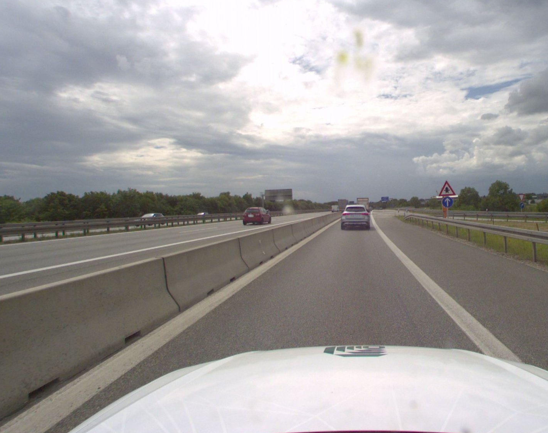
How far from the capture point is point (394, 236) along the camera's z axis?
17.7 m

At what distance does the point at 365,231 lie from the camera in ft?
71.8

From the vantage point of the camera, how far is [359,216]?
22.4 meters

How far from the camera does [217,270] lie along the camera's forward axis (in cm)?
784

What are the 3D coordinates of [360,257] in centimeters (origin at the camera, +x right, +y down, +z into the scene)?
(255, 118, 1059)

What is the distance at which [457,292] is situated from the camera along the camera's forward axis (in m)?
5.94

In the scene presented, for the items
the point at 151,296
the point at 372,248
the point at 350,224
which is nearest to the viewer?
the point at 151,296

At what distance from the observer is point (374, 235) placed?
744 inches

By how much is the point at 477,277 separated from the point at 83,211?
9325cm

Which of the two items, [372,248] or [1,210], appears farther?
[1,210]

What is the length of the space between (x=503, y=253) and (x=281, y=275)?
7.26 m

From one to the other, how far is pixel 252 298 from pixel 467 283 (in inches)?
156

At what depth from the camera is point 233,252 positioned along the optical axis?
8944mm

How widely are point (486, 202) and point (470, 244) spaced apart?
139ft

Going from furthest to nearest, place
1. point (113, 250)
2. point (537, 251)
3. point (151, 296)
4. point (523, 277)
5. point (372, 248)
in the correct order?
point (113, 250)
point (372, 248)
point (537, 251)
point (523, 277)
point (151, 296)

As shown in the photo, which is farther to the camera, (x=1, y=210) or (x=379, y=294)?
(x=1, y=210)

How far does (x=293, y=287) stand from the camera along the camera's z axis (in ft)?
23.4

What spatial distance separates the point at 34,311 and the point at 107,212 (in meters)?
90.9

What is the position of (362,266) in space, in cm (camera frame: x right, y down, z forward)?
(225, 123, 914)

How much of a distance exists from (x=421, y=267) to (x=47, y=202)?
93448 mm

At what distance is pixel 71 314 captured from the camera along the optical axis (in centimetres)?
426

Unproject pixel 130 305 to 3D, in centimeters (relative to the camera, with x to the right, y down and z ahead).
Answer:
(-171, 109, 519)

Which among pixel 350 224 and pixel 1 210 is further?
pixel 1 210
